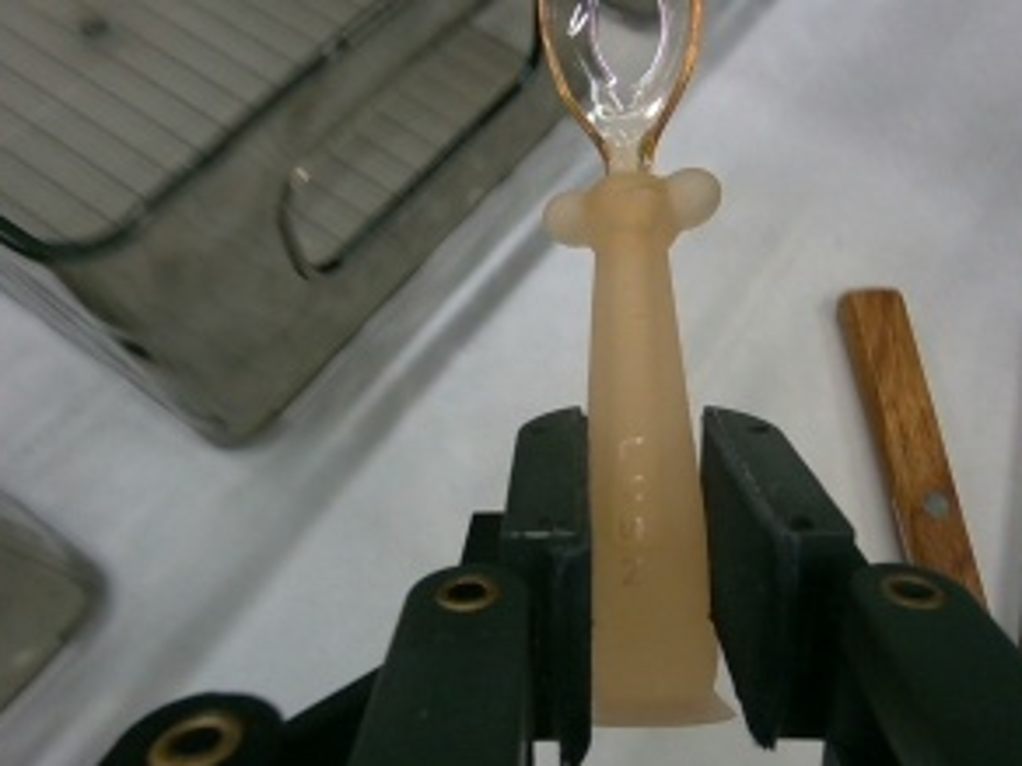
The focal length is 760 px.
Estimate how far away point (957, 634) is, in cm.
6.1
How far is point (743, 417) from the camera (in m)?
0.09
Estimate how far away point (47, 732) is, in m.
0.15
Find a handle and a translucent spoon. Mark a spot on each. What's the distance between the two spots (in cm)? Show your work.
Handle: at (873, 306), depth ~ 19.6 cm
Translucent spoon: at (621, 54), depth ~ 11.4 cm
Difference in the image plane ~ 7.4 cm
Depth difference = 19.6 - 11.4 = 8.2 cm
Straight-line distance = sqrt(difference in the image plane**2 + depth difference**2) = sqrt(7.4**2 + 8.2**2) = 11.0 cm
